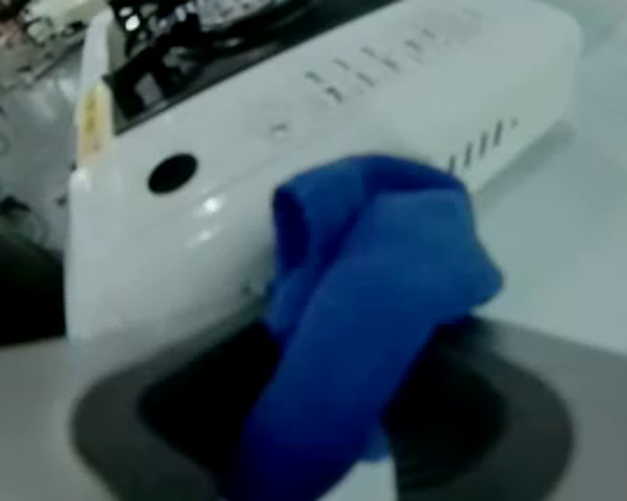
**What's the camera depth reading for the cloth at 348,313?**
8.0cm.

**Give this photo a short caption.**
Blue fabric beside white equipment

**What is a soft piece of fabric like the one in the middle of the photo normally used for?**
Wiping or cleaning surfaces

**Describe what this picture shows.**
A crumpled blue cloth is held at the dark gripper in front of a white machine-like object with a round black spot and slots, on a pale surface.

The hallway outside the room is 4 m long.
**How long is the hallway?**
4 m

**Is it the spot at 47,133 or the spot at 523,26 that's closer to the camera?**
The spot at 523,26.

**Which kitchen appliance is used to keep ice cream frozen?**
A freezer

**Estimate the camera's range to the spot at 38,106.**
198.7cm.

